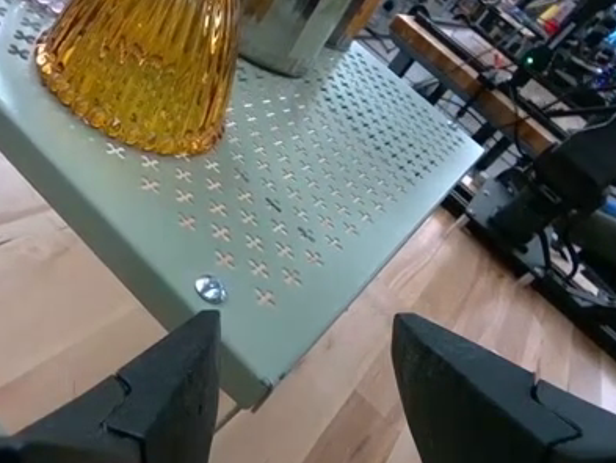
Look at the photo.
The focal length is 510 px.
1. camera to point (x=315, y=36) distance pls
Approximately 26.8 cm.
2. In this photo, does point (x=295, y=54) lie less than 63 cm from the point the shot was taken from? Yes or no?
Yes.
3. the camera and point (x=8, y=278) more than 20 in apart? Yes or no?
No.
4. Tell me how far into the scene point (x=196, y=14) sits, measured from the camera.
Approximately 15.5 cm.
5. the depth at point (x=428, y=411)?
Approximately 8.8 cm.
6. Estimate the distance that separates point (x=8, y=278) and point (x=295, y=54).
Approximately 19.8 cm.
